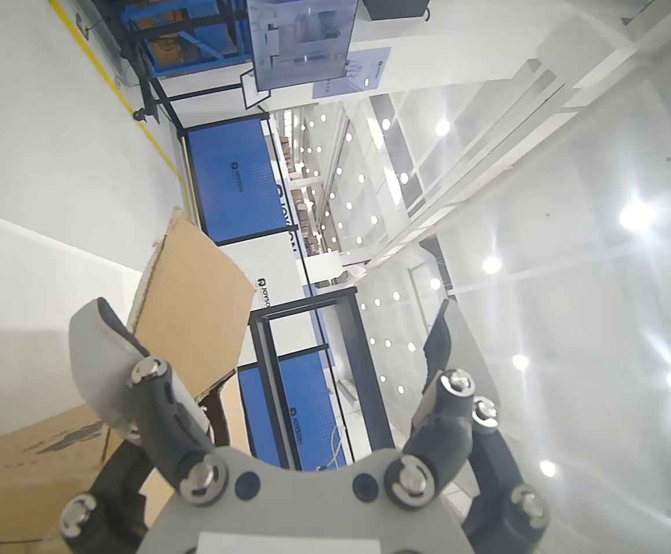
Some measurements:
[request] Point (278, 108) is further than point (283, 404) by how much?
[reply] 2.18 metres.
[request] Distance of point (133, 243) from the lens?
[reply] 1.66 metres.
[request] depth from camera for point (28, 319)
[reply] 0.22 metres.
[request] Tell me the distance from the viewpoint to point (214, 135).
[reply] 3.29 metres.
